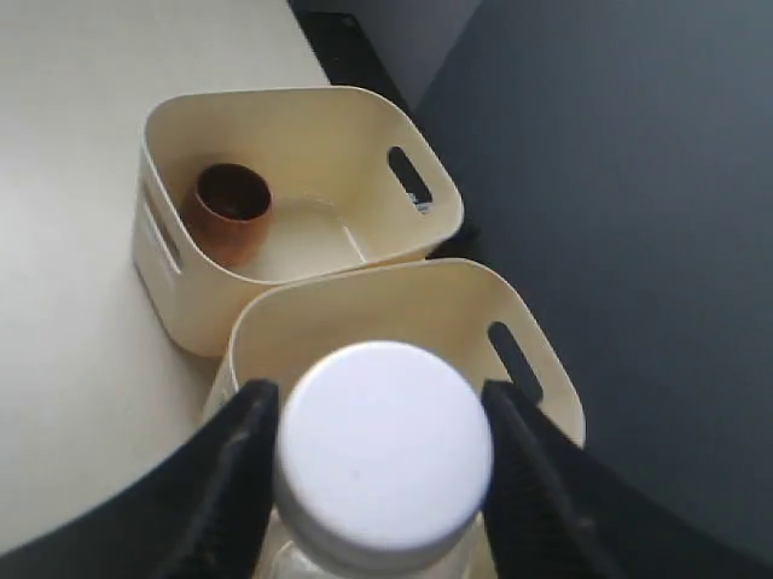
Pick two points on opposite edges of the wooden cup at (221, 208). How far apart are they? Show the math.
True span ≈ 7.4 cm
Edges: (193, 189), (265, 237)
Span in the image = √((265 − 193)² + (237 − 189)²) = 87 px
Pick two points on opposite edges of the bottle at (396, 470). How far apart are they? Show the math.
True span ≈ 3.5 cm
Edges: (276, 453), (489, 483)
Span in the image = √((489 − 276)² + (483 − 453)²) = 215 px
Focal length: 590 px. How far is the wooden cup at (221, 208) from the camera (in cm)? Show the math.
Depth = focal length × true span ÷ span in the image = 590 × 7.4 ÷ 87 = 50.2 cm
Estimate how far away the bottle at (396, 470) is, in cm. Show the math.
Depth = focal length × true span ÷ span in the image = 590 × 3.5 ÷ 215 = 9.6 cm
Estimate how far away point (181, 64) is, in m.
0.671
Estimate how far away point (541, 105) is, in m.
0.902
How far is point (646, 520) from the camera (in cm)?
7.2
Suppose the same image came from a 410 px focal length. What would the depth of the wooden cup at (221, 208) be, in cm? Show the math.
Depth = focal length × true span ÷ span in the image = 410 × 7.4 ÷ 87 = 34.9 cm
